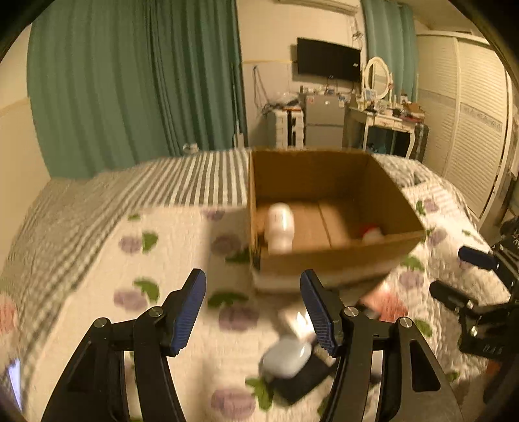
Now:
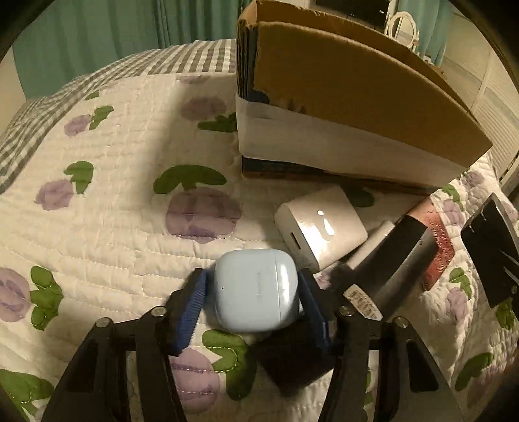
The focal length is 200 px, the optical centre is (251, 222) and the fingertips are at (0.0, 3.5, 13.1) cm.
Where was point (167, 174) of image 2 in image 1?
[213, 294]
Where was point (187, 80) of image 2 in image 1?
[209, 215]
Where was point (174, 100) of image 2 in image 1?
[204, 235]
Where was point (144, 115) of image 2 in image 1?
[185, 249]
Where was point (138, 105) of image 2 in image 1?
[178, 239]
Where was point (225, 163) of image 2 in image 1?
[246, 286]
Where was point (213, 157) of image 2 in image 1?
[238, 283]
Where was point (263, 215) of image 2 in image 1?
[271, 315]
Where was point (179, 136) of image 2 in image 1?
[215, 268]
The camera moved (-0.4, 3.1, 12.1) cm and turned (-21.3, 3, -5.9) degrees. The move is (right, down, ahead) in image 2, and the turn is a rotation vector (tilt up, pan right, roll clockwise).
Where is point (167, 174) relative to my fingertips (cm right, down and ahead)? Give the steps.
Same point in image 1: (213, 294)
Lens distortion: too large to triangulate
Depth ≈ 13.7 cm
Right of the camera ≈ -6.3 cm
Down from the camera ≈ -3.6 cm
From the fingertips = (right, down, depth) − fingertips = (-6.3, -3.6, 13.7) − (0.0, 3.5, 13.1) = (-6.3, -7.1, 0.6) cm
Would closing now pinch that exact spot? no
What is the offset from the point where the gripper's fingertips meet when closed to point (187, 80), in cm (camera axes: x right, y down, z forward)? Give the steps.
Same point in image 1: (209, 215)
Lens distortion: too large to triangulate
Depth ≈ 19.6 cm
Right of the camera ≈ -8.1 cm
Down from the camera ≈ -18.0 cm
From the fingertips = (right, down, depth) − fingertips = (-8.1, -18.0, 19.6) − (0.0, 3.5, 13.1) = (-8.1, -21.5, 6.5) cm
Would closing now pinch that exact spot? no
